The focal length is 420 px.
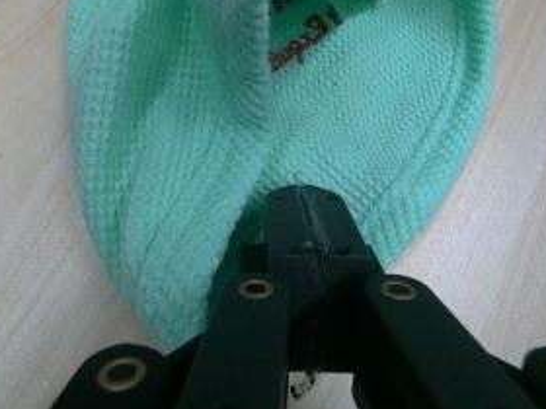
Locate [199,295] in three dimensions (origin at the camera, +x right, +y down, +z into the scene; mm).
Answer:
(-15, 18, 84)

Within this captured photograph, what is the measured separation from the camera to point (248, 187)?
3.65 inches

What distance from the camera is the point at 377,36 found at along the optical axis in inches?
5.30

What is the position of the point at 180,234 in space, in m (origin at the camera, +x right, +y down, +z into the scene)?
(-0.019, 0.006, 0.089)

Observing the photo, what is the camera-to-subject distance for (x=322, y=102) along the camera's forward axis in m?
0.116

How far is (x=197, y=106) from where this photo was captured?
9.7cm

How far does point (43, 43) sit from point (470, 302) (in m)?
0.142

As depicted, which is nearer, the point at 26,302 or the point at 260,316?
the point at 260,316

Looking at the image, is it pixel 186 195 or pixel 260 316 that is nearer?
pixel 260 316

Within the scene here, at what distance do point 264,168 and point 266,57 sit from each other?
25 mm

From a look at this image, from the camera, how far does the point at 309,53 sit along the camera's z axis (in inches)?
4.93

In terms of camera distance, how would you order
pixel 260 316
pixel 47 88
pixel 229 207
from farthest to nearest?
pixel 47 88
pixel 229 207
pixel 260 316

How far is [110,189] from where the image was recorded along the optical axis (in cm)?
9.1

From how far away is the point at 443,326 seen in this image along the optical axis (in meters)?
0.062

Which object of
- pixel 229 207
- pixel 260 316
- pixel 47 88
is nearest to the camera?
pixel 260 316

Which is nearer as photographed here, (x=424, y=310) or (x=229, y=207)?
(x=424, y=310)

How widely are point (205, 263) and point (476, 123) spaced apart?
9.8 cm

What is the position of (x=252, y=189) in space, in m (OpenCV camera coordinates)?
(-0.005, -0.003, 0.094)

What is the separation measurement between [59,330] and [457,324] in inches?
3.46

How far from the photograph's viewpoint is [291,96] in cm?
10.8

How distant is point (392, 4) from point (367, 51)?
0.021 meters

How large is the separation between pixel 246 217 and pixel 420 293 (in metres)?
0.040

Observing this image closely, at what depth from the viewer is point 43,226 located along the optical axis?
10.7cm
